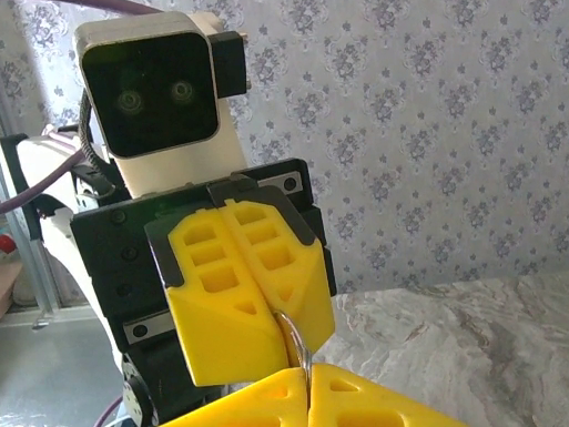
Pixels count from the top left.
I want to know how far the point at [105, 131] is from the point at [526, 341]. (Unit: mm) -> 603mm
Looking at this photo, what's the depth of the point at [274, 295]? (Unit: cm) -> 12.1cm
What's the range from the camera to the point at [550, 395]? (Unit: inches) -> 18.9in
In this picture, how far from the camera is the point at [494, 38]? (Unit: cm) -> 62.7cm
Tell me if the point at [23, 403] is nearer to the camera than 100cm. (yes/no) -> yes
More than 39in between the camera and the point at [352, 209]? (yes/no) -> no
